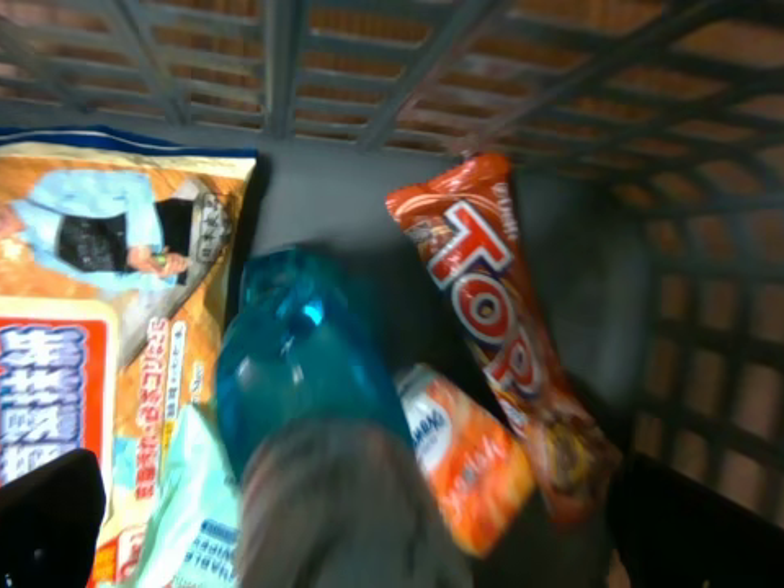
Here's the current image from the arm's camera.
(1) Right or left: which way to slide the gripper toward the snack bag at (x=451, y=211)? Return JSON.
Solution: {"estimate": "right"}
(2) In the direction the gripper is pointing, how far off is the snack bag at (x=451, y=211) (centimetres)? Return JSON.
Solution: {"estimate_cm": 14.1}
